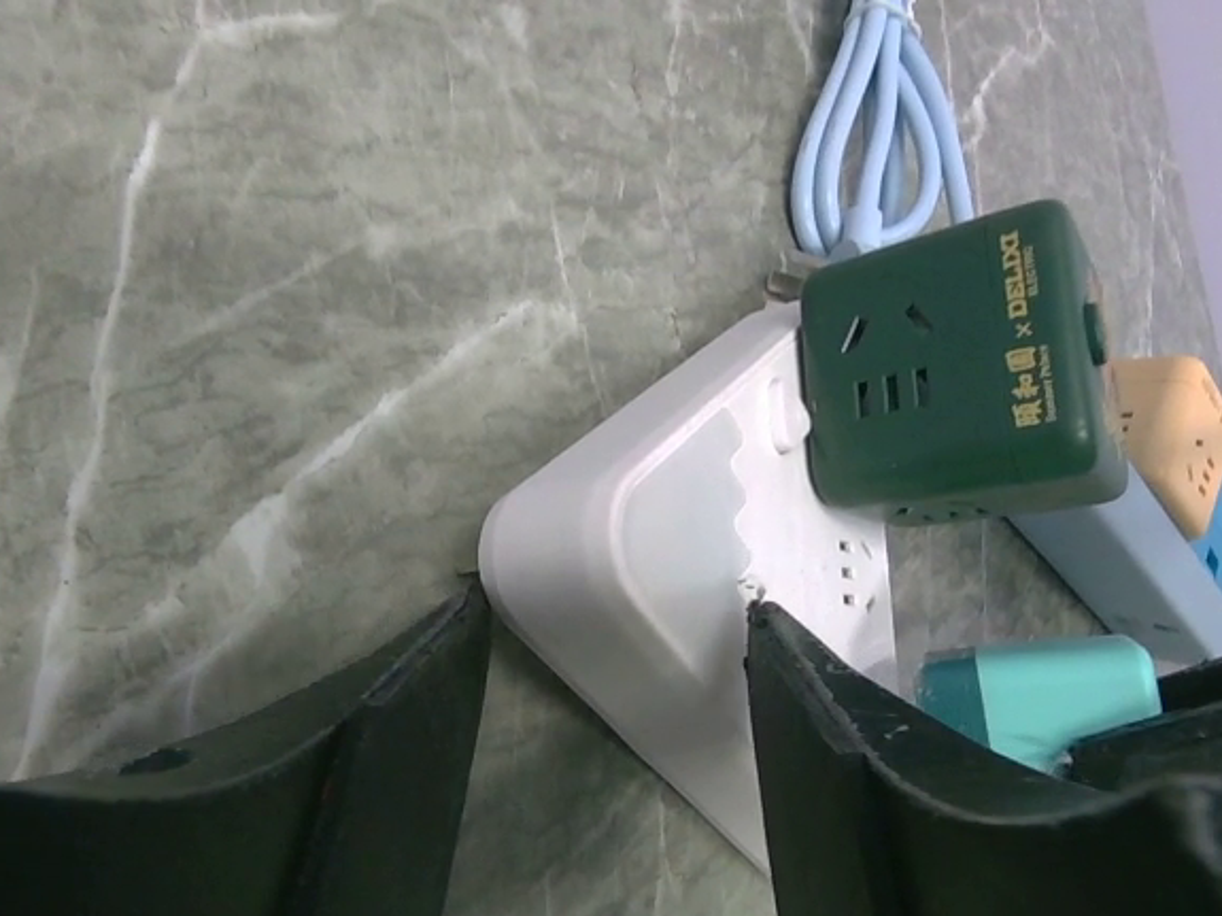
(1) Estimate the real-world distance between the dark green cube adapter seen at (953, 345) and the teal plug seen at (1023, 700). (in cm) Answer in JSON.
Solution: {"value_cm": 7.3}
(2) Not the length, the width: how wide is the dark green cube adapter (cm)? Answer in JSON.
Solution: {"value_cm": 5.9}
